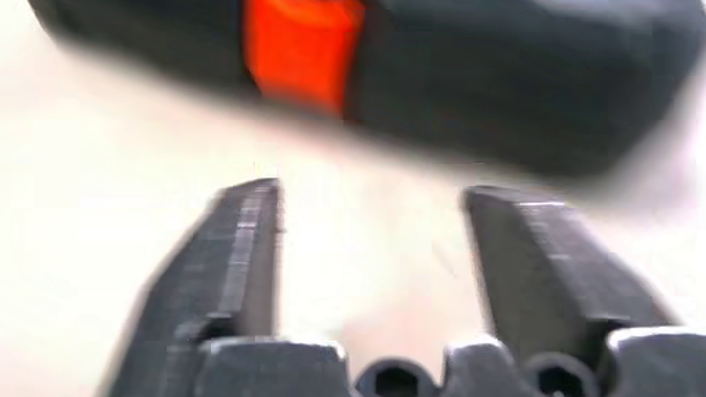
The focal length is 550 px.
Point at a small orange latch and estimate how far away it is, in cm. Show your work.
Pixel: (302, 31)
Edges: (244, 26), (353, 50)
Apparent size = √((353 - 244)² + (50 - 26)²) = 112 px
Real size ≈ 3.3 cm
Distance = focal length × real size / apparent size = 550 × 3.3 / 112 = 16.2 cm
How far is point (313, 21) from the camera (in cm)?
14.6
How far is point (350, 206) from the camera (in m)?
0.15
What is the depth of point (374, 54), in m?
0.15
